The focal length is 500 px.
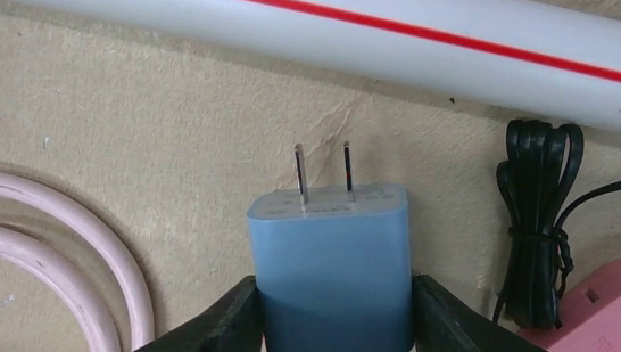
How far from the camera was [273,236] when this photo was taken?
0.404ft

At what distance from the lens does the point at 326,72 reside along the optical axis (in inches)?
5.41

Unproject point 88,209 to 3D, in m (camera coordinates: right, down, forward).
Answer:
(-0.068, 0.010, 0.157)

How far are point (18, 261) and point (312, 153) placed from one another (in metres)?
0.099

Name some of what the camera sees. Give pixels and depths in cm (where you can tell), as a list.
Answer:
- light-blue two-prong plug [332, 268]: 12.2 cm
- beige tabletop [82, 97]: 14.8 cm
- tied black cord [535, 222]

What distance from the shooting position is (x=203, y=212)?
0.500 ft

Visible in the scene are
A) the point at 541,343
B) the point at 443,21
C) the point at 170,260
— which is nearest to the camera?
the point at 443,21

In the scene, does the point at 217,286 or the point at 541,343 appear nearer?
the point at 541,343

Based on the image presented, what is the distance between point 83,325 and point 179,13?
0.107m

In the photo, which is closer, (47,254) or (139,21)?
(139,21)

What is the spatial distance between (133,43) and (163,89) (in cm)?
1.4

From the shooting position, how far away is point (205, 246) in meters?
0.155

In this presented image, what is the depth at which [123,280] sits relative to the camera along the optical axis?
0.158 m

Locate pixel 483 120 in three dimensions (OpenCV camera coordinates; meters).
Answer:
(0.048, -0.015, 0.136)

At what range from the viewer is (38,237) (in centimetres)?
16.1

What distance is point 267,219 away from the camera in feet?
0.405

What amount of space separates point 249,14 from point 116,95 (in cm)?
5.5

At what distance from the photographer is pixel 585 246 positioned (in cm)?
14.1
